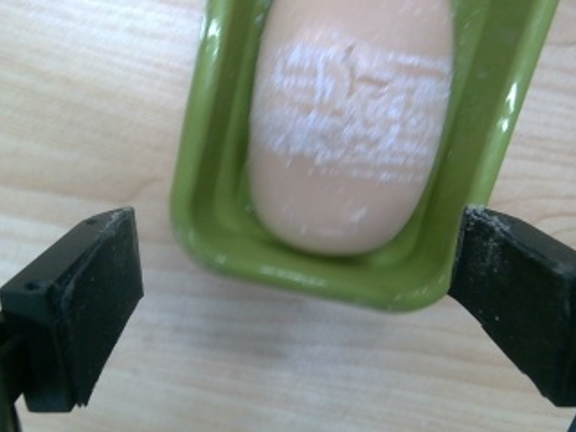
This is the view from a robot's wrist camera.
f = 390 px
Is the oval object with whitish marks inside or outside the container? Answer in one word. Inside
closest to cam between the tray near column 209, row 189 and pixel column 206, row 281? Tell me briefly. The tray near column 209, row 189 sits closer.
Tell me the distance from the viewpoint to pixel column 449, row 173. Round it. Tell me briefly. It's roughly 13 cm from the lens.
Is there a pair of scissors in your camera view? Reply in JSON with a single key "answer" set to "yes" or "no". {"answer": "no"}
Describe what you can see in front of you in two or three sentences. A green tray with rounded corners sits on a light wood-grain surface, holding a smooth, oval, pinkish-tan object with whitish marks on top. Two dark gripper fingers come in from the left and right edges of the view. The top of the tray is cut off by the edge of the photo.
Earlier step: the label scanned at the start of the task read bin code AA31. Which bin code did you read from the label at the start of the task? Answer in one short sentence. The bin code was AA31.
